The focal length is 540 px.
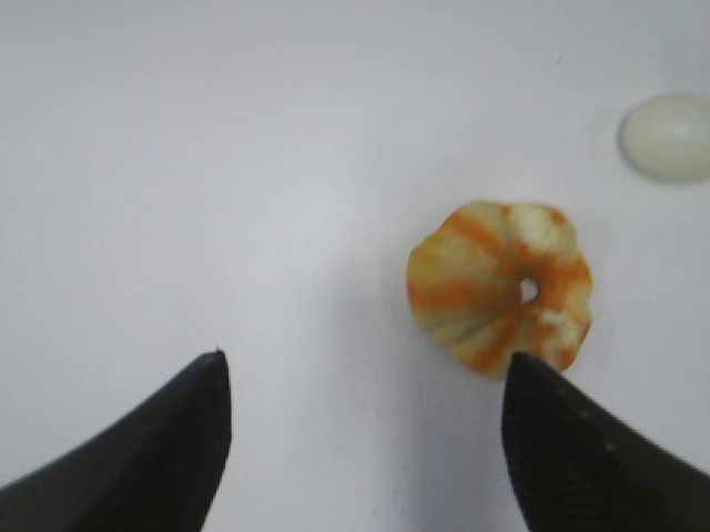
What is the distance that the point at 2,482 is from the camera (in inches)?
13.07

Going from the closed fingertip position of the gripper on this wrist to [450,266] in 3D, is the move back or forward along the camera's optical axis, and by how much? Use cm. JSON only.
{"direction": "forward", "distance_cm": 16.9}

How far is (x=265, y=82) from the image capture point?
34.2 cm

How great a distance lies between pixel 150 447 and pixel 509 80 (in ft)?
1.032

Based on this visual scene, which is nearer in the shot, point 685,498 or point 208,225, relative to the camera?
point 685,498

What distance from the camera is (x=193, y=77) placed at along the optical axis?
34.4cm

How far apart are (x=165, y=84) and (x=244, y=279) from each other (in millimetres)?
133

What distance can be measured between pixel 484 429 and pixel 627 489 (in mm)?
265

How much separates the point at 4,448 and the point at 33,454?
1.9cm

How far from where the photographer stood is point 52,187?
342 mm

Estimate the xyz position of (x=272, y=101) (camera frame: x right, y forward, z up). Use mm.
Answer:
(-54, 341, 93)

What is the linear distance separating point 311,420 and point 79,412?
0.140 m

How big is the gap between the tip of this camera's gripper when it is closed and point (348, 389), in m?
0.211

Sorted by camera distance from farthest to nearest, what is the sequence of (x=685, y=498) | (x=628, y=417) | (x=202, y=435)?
(x=628, y=417) > (x=202, y=435) > (x=685, y=498)

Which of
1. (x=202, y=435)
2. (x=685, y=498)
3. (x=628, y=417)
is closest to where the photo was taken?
(x=685, y=498)

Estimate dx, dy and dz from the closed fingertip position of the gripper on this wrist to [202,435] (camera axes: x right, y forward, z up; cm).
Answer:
(-3.1, -2.0, -0.1)

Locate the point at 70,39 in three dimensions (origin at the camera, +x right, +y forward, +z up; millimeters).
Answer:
(-183, 349, 134)

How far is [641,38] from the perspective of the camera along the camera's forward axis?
0.339 m

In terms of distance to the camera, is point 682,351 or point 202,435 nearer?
point 202,435

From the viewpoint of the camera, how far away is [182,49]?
0.346 m

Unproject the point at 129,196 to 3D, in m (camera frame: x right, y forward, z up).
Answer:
(-0.142, 0.340, 0.034)

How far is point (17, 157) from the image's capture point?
0.345 meters

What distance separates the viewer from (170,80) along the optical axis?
0.345 meters

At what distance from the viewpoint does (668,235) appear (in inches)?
12.95

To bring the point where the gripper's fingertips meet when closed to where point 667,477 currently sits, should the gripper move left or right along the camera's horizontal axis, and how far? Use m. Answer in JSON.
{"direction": "right", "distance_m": 0.039}

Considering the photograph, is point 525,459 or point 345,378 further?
point 345,378

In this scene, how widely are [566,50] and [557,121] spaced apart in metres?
0.045
